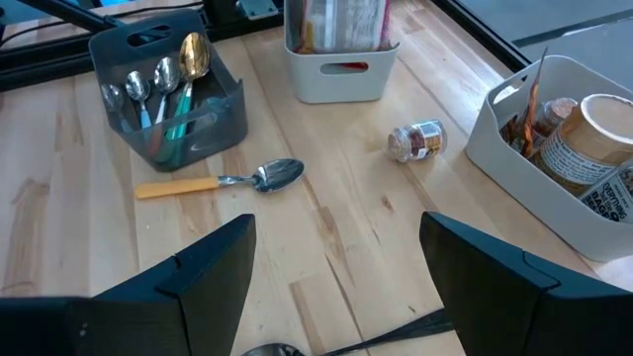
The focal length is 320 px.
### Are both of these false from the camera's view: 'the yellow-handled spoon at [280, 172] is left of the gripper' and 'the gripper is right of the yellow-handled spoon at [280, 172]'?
no

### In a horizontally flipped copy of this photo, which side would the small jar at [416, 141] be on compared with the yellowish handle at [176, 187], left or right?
left

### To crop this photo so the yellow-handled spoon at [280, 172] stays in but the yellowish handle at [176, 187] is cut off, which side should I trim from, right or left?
left

